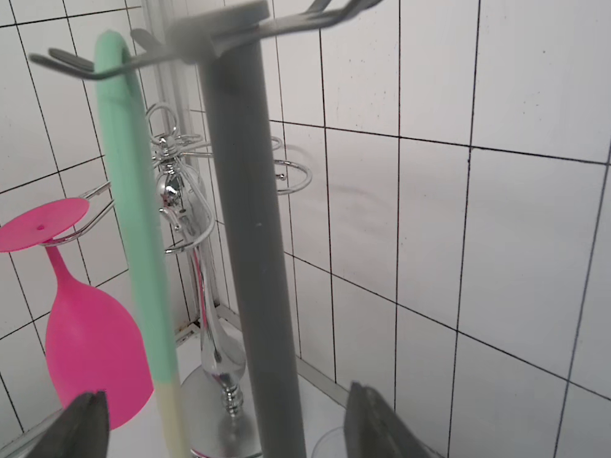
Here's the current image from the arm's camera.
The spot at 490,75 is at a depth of 30.7 centimeters.
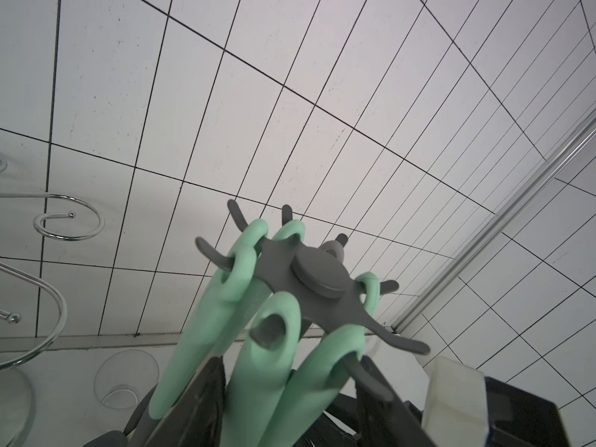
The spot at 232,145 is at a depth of 34.7 centimeters.
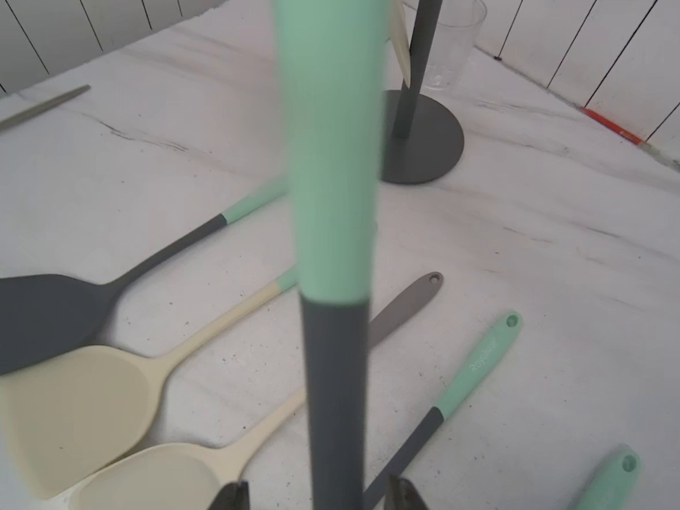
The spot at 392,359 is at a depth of 31.3 centimeters.
